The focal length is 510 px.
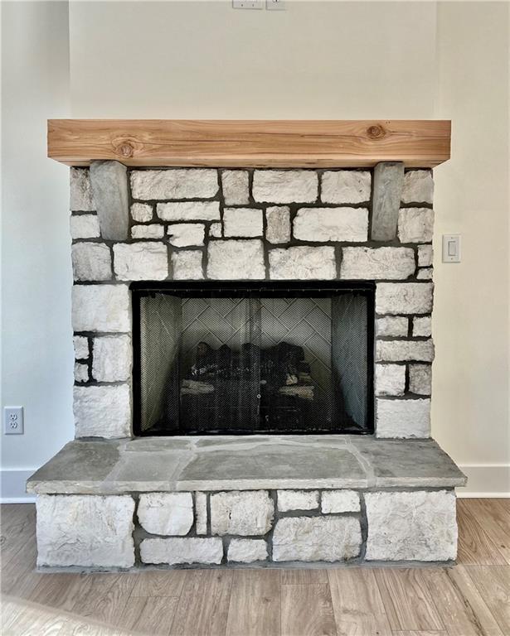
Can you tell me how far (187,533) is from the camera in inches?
67.0

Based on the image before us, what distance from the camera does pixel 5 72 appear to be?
2.24m

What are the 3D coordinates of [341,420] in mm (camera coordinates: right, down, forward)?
(365, 433, 2139)

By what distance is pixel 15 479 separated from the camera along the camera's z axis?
7.57 feet

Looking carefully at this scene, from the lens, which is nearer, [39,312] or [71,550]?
[71,550]

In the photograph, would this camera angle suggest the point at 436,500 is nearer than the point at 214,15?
Yes

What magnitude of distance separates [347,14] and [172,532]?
2.07 m

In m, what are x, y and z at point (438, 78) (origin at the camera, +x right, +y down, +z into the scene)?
(0.81, -1.06, 2.23)

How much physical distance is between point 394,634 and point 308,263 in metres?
1.27

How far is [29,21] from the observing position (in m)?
2.22

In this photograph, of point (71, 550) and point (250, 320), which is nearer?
point (71, 550)

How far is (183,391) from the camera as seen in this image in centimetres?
213

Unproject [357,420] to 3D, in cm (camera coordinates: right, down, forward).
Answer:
(44, 43, 214)

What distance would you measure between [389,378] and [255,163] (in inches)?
39.6

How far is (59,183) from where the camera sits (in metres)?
2.26

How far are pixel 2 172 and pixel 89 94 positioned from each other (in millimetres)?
570

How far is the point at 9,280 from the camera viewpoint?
227 cm

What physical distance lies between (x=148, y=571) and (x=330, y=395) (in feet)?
3.17

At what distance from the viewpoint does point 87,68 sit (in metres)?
2.02

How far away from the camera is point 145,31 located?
203 centimetres

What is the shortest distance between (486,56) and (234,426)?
1953 millimetres
